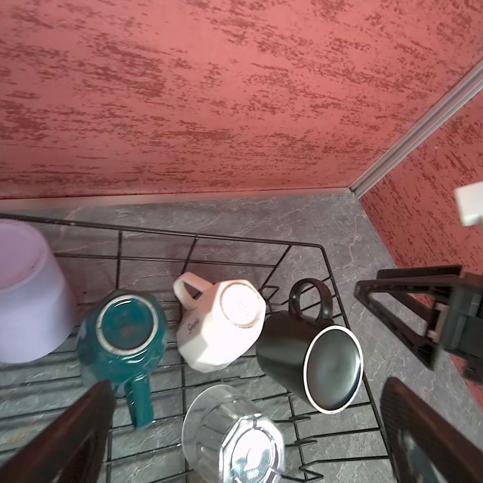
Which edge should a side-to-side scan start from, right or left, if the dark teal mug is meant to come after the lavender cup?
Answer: left
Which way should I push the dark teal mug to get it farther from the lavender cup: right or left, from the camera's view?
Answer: right
